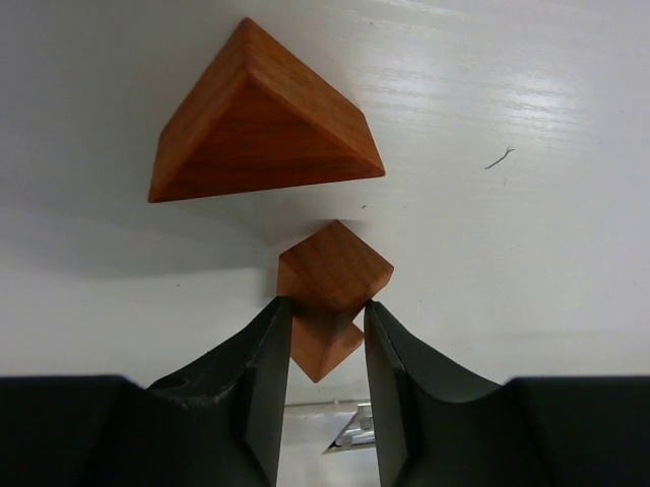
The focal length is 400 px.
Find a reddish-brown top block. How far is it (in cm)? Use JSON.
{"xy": [260, 124], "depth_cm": 8.4}
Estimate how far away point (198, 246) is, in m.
0.152
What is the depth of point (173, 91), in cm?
10.4
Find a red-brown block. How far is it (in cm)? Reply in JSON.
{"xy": [330, 274], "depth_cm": 14.1}
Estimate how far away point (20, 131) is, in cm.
10.6
